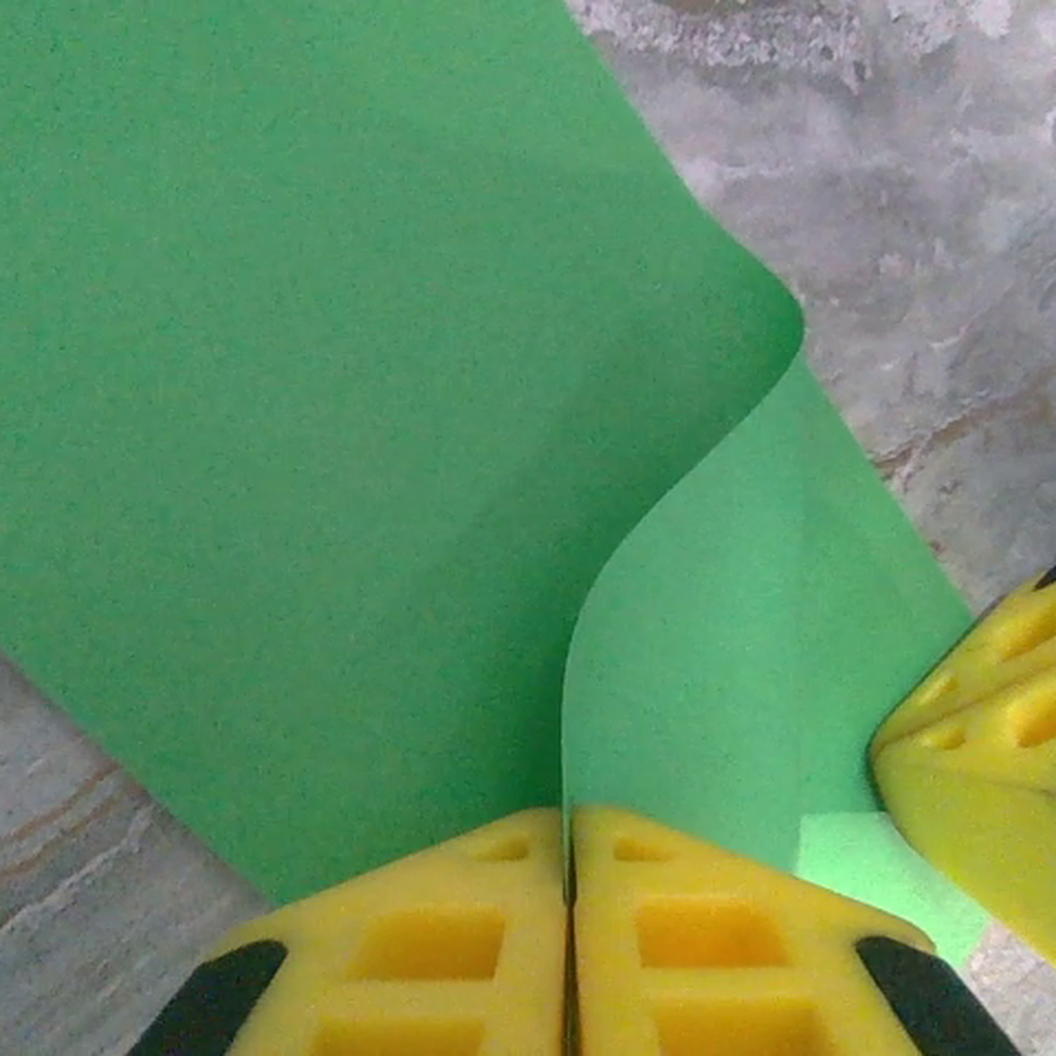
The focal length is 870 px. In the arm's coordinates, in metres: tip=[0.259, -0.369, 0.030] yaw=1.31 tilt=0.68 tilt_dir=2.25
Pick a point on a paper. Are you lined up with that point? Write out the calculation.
Paper: at (282, 399)
Going straight down, the gripper lands at: (527, 831)
Gap right in the image ≈ -0.030 m
Gap up in the image ≈ 0.049 m
Image right, in the arm's axes = (cos(yaw), sin(yaw)) = (cos(1.31), sin(1.31)) = (0.258, 0.966)
Image up, in the arm's axes = (-sin(yaw), cos(yaw)) = (-0.966, 0.258)
Move = gap right · image right + gap up · image up = -0.030 · (0.258, 0.966) + 0.049 · (-0.966, 0.258) = (-0.055, -0.016) m
Goal = tip + move = (0.259, -0.369) + (-0.055, -0.016) = (0.204, -0.385) m
Length of the move = √((-0.055)² + (-0.016)²) = 0.057 m
Lined up (within 0.02 m)? 0.057 ≥ 0.02, so no
